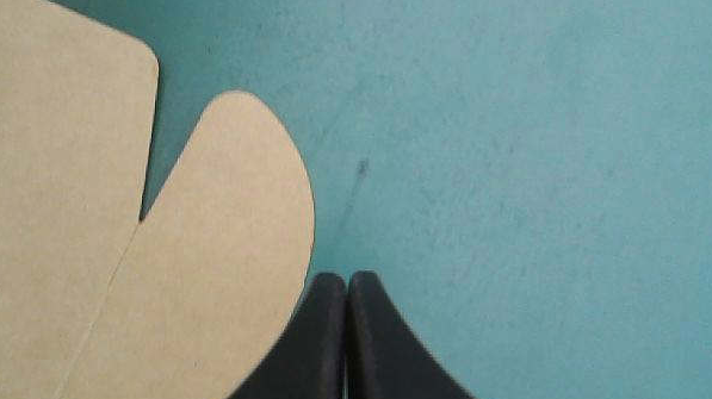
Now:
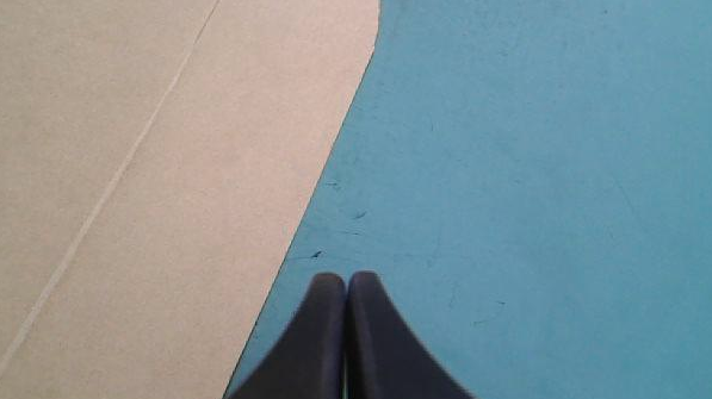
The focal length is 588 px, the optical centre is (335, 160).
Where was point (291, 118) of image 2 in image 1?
[208, 379]
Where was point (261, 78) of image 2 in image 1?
[178, 331]
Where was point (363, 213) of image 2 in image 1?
out of view
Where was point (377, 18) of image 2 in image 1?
[311, 245]
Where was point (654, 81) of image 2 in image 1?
[621, 320]
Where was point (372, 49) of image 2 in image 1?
[302, 286]
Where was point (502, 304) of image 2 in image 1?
out of view
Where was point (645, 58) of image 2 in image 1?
[617, 289]
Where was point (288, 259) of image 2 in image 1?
out of view
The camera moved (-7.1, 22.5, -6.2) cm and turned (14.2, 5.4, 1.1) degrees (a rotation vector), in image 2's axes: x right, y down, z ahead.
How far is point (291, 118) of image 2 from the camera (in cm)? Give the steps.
In image 1: (208, 379)
Lens distortion: small
Corrected for the turn = (208, 379) rotated by (-14.2, -5.4, -1.1) degrees = (132, 579)
Parallax in y = 579 - 118 = 461 px
Pixels from centre = 579 - 160 = 419 px
Depth = (focal length * move down - pixels from centre * move ahead) / parallax = (588 * 22.5 - 419 * (-6.2)) / 461 = (13230 - (-2597.8)) / 461 = 15827.8 / 461 = 34.3 cm
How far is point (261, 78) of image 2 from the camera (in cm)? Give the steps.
In image 1: (178, 331)
Lens distortion: small
Corrected for the turn = (178, 331) rotated by (-14.2, -5.4, -1.1) degrees = (100, 519)
Parallax in y = 519 - 78 = 441 px
Pixels from centre = 519 - 160 = 359 px
Depth = (focal length * move down - pixels from centre * move ahead) / parallax = (588 * 22.5 - 359 * (-6.2)) / 441 = (13230 - (-2225.8)) / 441 = 15455.8 / 441 = 35.0 cm
